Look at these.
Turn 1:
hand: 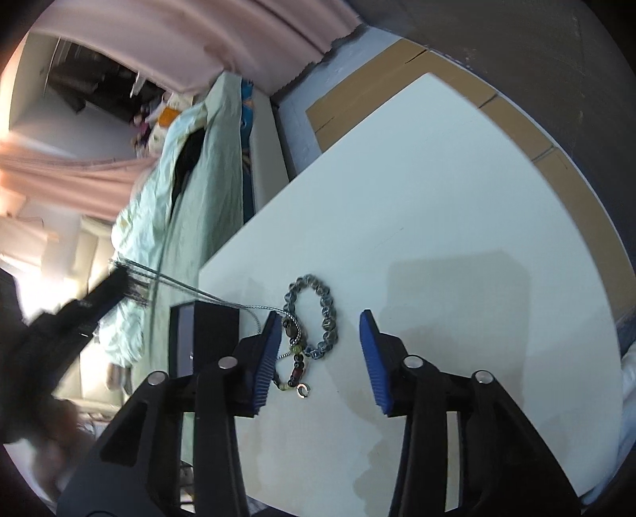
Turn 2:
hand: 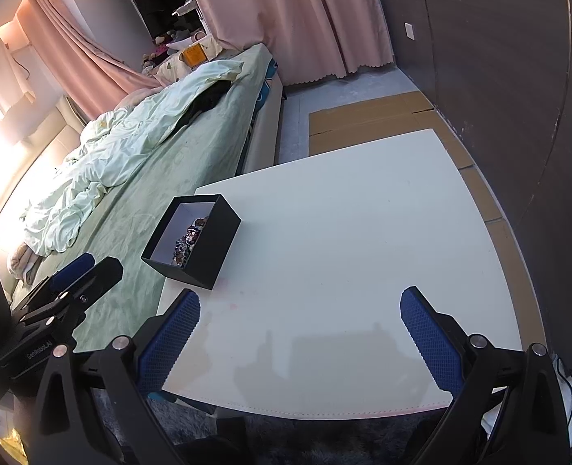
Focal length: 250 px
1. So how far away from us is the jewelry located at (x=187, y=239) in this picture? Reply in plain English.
I'd say 351 mm.
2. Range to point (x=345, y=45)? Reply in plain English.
Roughly 1245 mm.
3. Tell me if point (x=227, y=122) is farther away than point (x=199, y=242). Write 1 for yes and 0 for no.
1
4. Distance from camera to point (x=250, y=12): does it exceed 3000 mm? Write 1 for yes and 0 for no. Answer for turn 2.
0
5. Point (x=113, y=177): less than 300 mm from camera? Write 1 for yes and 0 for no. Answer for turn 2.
0
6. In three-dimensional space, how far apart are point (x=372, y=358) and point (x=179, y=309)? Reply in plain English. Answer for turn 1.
It's about 320 mm.
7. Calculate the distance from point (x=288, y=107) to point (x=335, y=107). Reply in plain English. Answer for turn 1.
That's roughly 482 mm.
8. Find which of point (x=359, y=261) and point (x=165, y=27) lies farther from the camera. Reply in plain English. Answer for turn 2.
Point (x=165, y=27) is further away.
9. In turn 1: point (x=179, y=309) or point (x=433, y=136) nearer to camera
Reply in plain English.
Point (x=433, y=136), by the look of it.
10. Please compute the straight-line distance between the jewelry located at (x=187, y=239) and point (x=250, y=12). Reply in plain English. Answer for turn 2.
Approximately 1542 mm.
